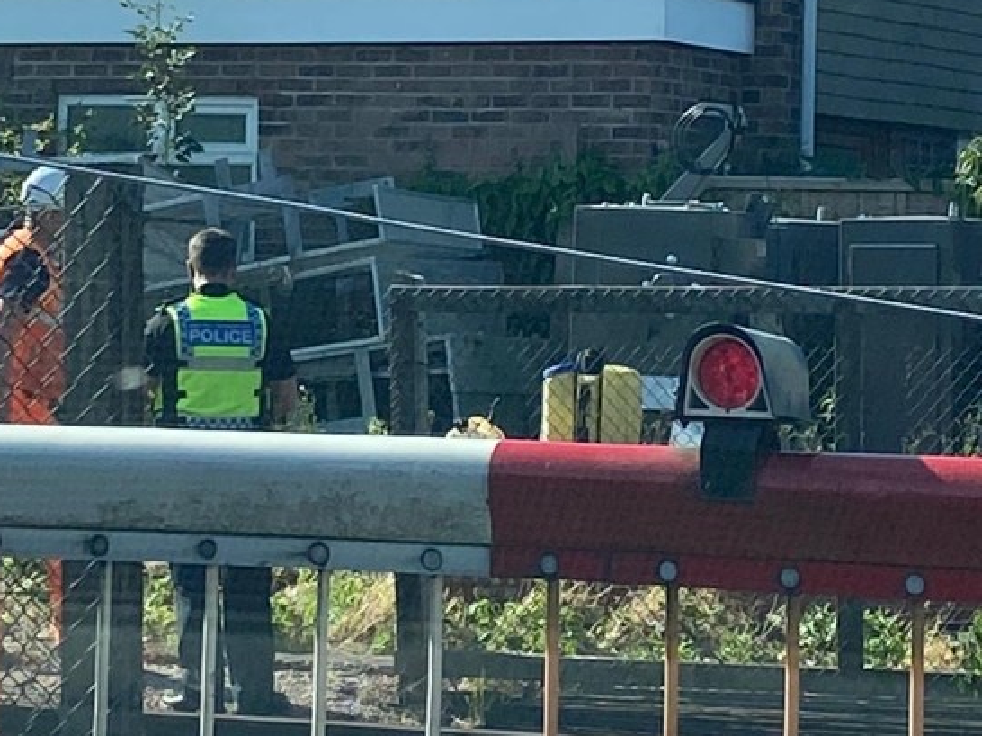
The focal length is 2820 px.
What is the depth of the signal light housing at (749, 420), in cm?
398.2
